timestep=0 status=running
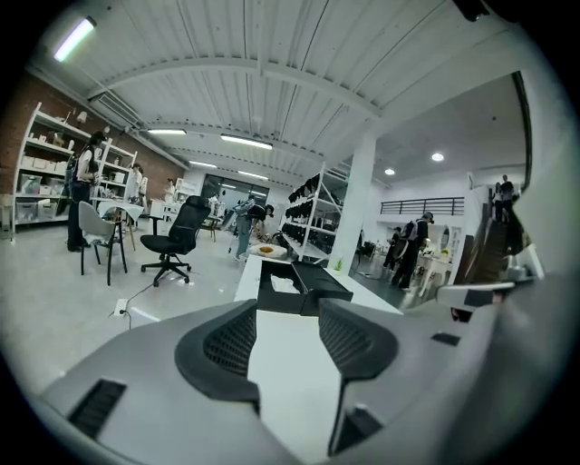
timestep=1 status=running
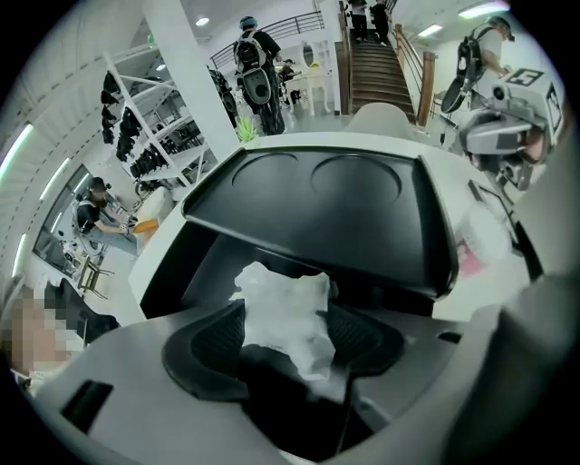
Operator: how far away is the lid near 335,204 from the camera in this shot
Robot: 0.10 meters
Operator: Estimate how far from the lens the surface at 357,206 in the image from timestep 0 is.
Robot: 1.78 meters
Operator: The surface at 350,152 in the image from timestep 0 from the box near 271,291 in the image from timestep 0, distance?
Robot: 2.83 meters
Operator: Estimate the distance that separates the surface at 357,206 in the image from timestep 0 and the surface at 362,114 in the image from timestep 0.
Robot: 1.49 meters
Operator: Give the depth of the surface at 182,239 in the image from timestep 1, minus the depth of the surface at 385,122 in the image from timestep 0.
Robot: -1.21 meters
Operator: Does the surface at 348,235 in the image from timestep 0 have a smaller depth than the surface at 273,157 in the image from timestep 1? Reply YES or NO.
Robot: NO
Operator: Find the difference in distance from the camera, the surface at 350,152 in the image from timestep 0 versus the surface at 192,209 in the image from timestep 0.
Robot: 0.63 meters
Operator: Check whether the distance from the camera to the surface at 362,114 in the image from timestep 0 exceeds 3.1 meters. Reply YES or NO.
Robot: NO
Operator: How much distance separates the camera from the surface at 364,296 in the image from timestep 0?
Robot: 0.52 meters
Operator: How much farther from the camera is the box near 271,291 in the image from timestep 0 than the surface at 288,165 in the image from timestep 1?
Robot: 0.17 meters
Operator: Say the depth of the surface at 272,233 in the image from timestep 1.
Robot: 0.09 meters
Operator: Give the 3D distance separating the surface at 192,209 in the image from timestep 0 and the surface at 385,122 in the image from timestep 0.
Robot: 2.92 meters
